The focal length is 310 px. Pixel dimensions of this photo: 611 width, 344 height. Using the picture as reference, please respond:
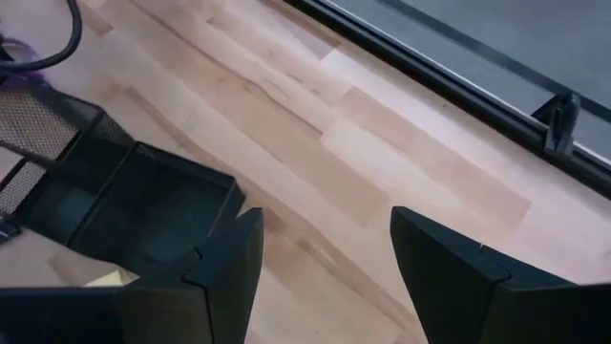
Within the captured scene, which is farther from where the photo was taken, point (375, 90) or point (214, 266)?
point (375, 90)

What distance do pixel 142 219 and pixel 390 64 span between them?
0.327 m

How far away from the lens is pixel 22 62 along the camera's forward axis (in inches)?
15.44

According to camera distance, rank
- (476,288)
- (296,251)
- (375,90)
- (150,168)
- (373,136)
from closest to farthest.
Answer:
(476,288) < (296,251) < (150,168) < (373,136) < (375,90)

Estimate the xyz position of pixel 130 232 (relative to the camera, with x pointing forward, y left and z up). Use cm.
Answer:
(29.8, 16.8, -6.0)

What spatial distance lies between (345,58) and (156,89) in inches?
9.14

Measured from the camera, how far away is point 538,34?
60.09 inches

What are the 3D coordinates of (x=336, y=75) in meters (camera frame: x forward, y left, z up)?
(0.375, -0.039, 0.114)

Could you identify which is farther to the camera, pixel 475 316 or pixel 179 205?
pixel 179 205

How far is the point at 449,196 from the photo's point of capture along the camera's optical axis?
311mm

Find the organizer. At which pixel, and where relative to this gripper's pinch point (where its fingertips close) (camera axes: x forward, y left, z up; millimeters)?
(125,206), offset (184, 180, -16)

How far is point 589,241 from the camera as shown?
0.952 ft

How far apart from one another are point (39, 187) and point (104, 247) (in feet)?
0.360

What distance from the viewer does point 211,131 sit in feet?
1.134

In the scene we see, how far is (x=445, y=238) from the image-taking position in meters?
0.079

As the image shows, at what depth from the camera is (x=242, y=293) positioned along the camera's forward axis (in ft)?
0.263

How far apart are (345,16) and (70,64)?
352mm

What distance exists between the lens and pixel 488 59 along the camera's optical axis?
57.96 inches
